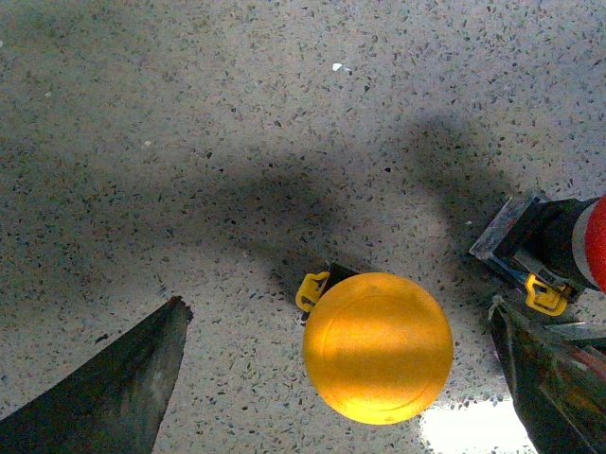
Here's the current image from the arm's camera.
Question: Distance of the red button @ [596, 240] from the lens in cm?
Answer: 9.5 cm.

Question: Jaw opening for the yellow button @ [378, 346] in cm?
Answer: 3.8 cm.

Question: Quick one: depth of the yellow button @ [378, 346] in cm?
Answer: 9.3 cm.

